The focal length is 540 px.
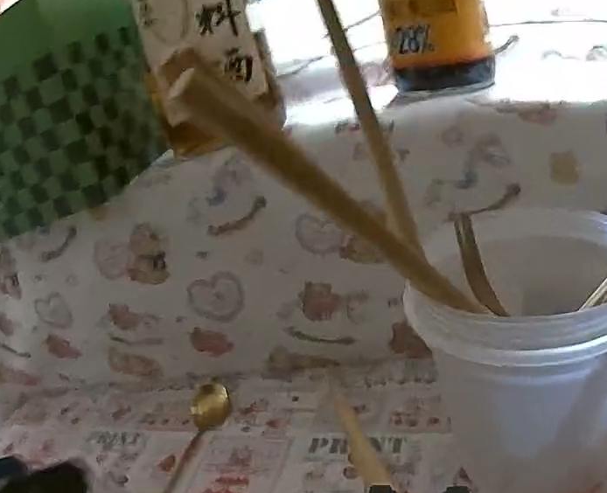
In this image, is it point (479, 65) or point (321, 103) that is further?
point (321, 103)

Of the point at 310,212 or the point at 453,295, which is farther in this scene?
the point at 310,212

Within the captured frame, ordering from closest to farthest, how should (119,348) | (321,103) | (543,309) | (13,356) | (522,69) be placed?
(543,309) < (522,69) < (321,103) < (119,348) < (13,356)

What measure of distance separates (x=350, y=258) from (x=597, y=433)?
0.525ft

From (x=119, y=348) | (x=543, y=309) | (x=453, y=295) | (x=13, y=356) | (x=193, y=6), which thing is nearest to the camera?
(x=453, y=295)

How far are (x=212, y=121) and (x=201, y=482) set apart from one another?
22.9cm

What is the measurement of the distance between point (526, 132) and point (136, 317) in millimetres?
260

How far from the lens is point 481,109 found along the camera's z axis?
245mm

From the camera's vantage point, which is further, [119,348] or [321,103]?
[119,348]

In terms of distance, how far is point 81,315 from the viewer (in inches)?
14.00

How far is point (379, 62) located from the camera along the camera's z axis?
1.148 ft

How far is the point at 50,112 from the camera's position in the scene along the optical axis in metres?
0.271

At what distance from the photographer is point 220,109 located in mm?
105

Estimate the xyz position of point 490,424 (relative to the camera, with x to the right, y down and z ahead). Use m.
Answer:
(0.069, 0.065, 0.182)

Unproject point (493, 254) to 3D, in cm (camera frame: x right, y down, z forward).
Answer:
(8.3, 0.2, 22.5)

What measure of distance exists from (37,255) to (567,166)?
13.02 inches

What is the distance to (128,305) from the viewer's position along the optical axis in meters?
0.340

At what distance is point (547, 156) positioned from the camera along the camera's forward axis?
0.241 meters

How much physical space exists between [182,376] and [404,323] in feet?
0.533

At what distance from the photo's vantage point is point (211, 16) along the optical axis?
27.1cm

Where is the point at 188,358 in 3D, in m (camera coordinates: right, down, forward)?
(-0.079, 0.072, 0.352)

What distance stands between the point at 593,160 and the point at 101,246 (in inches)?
11.19

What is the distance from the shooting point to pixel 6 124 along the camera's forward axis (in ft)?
0.916
